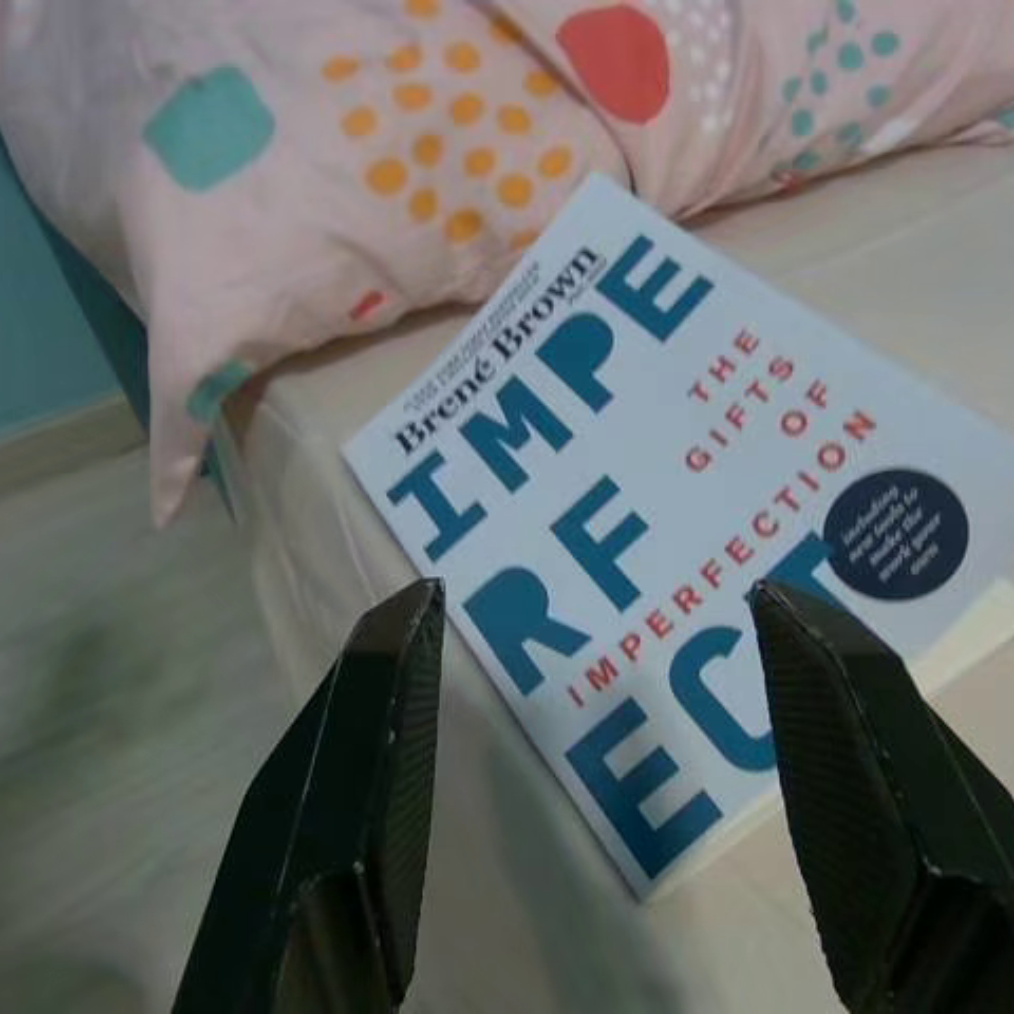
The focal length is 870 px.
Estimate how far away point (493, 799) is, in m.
0.248
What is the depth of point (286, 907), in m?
0.064
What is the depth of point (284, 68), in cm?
34.6
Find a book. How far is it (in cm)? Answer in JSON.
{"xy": [689, 508], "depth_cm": 25.4}
